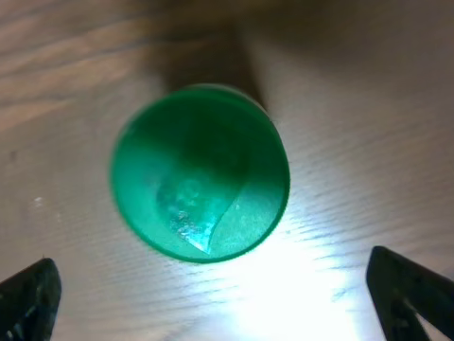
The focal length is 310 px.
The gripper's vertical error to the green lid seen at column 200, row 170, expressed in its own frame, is 3 centimetres up.
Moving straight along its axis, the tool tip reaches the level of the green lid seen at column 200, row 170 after 2 centimetres.
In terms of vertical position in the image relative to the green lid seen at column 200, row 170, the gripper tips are further down.
